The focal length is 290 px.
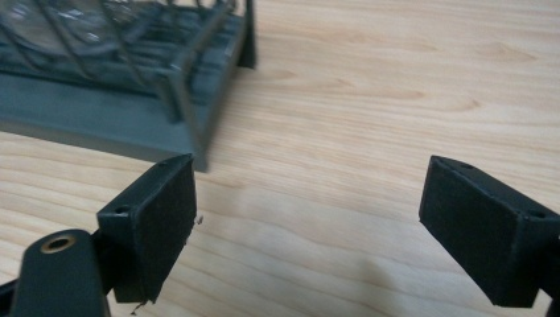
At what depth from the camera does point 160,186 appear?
0.07 metres

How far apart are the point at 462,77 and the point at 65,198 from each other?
0.25 m

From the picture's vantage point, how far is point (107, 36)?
142 millimetres

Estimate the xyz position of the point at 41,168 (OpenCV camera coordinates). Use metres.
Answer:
(-0.127, 0.005, 0.152)

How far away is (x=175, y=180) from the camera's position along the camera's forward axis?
79 mm

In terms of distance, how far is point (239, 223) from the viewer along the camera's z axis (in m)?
0.13

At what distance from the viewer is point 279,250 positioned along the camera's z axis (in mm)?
123

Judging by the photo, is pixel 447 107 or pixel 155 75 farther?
pixel 447 107

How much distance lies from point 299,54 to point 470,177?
16.5 centimetres

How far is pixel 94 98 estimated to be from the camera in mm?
156

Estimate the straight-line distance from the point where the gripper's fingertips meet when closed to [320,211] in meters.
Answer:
0.03

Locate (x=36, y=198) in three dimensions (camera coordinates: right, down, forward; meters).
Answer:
(-0.120, 0.020, 0.141)

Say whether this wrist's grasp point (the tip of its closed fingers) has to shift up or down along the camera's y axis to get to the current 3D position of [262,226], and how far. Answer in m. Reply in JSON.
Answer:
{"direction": "down", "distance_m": 0.022}

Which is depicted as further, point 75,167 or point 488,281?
point 75,167

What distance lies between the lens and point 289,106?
17.9cm

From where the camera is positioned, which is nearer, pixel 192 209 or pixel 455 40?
pixel 192 209

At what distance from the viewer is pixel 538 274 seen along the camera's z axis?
6.4cm

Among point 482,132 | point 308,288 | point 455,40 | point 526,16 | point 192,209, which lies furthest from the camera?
point 526,16

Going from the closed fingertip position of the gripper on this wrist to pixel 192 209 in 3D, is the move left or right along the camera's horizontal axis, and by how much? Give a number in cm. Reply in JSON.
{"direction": "left", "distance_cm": 3.7}

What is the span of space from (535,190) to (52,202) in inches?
9.33

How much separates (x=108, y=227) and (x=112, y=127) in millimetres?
104

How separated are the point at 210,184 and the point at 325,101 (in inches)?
3.50

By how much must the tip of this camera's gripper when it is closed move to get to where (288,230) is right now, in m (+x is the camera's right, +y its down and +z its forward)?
(-0.005, 0.024, 0.016)

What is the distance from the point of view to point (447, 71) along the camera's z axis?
19.9 cm

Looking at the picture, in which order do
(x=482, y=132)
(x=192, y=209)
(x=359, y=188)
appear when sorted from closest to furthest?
(x=192, y=209)
(x=359, y=188)
(x=482, y=132)

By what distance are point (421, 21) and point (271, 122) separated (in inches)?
6.86

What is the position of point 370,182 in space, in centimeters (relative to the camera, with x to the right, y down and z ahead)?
(4.6, 1.2, 14.4)
